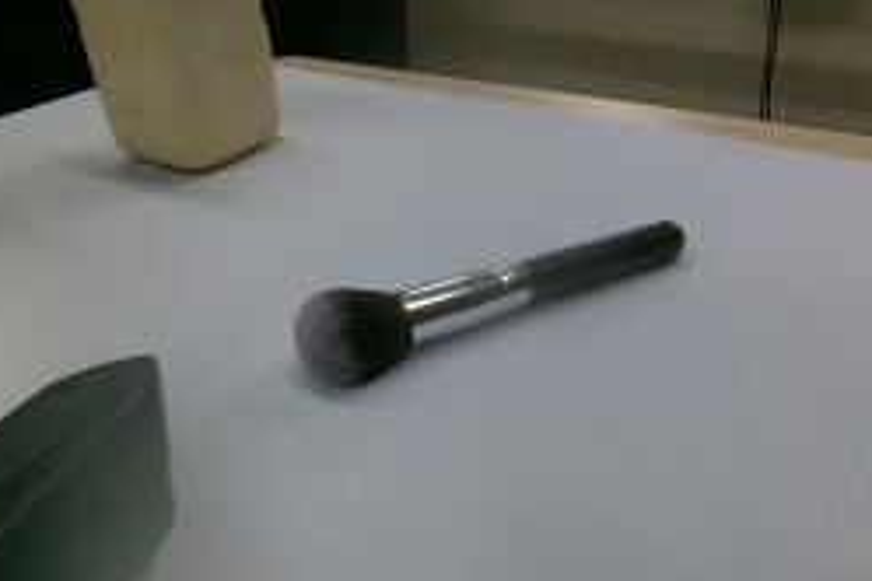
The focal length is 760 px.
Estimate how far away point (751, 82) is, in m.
1.446
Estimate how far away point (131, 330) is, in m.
0.300
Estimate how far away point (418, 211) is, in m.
0.377
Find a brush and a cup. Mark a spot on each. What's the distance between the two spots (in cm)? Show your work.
Brush: pixel (358, 323), depth ≈ 25.7 cm
Cup: pixel (173, 29), depth ≈ 39.0 cm
Gap across the image ≈ 19.1 cm
Depth gap = 39.0 - 25.7 = 13.3 cm
Distance = √(gap across the image² + depth gap²) = √(19.1² + 13.3²) = 23.3 cm
